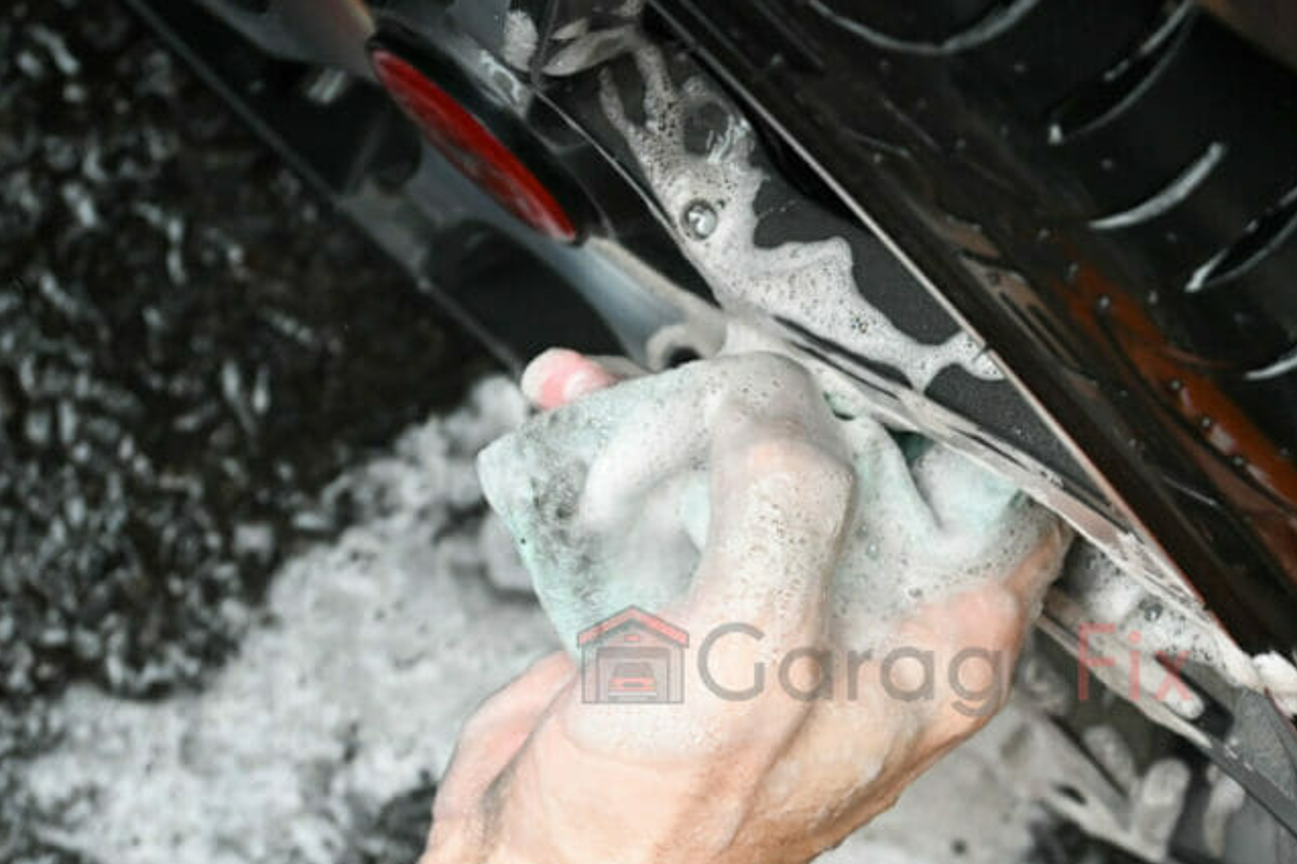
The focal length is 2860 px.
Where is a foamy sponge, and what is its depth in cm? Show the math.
Pixel: (755, 543)
Edge pixels: (482, 484), (1054, 525)
Apparent size = sqrt((1054 - 482)^2 + (525 - 484)^2) = 573 px
Real size ≈ 13.0 cm
Distance from the camera = focal length * real size / apparent size = 2860 * 13.0 / 573 = 64.9 cm
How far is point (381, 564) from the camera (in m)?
0.86
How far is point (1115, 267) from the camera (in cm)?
51.0
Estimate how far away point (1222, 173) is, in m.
0.51
